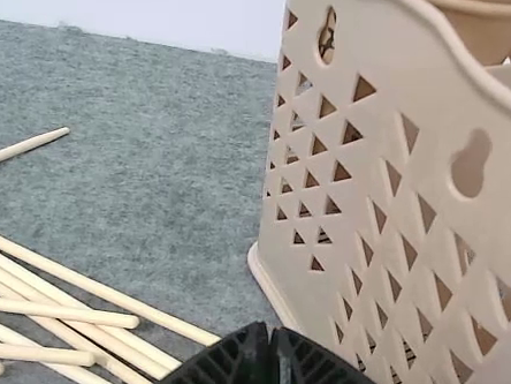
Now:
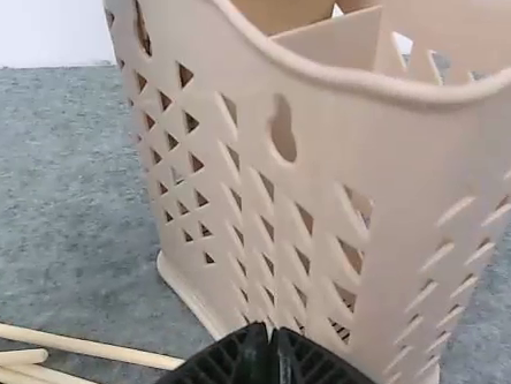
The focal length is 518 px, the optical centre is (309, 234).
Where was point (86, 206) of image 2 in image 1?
[188, 187]
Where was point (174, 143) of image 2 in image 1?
[321, 149]
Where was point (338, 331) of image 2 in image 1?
[457, 369]
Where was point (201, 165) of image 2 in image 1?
[348, 176]
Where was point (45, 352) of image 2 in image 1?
[137, 320]
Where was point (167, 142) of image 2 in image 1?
[312, 146]
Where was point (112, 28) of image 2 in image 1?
[290, 29]
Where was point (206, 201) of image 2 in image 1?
[338, 210]
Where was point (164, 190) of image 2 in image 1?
[286, 190]
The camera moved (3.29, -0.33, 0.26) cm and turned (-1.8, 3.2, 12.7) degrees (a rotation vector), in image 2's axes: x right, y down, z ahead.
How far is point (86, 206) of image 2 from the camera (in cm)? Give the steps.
In image 1: (188, 187)
Lens distortion: small
Without the rotation = (188, 187) rotated by (1.8, -3.2, -12.7) degrees = (148, 201)
Shift in x = 148 - 86 = 62 px
Pixels from centre = 148 - 309 = -161 px
Depth = (focal length · move right - pixels from centre · move ahead) / shift = (518 · 3.29 - (-161) · 0.26) / 62 = (1704.22 - (-41.86)) / 62 = 1746.08 / 62 = 28.2 cm
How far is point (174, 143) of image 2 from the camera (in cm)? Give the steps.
In image 1: (321, 149)
Lens distortion: small
Without the rotation = (321, 149) rotated by (1.8, -3.2, -12.7) degrees = (271, 135)
Shift in x = 271 - 174 = 97 px
Pixels from centre = 271 - 309 = -38 px
Depth = (focal length · move right - pixels from centre · move ahead) / shift = (518 · 3.29 - (-38) · 0.26) / 97 = (1704.22 - (-9.88)) / 97 = 1714.1 / 97 = 17.7 cm
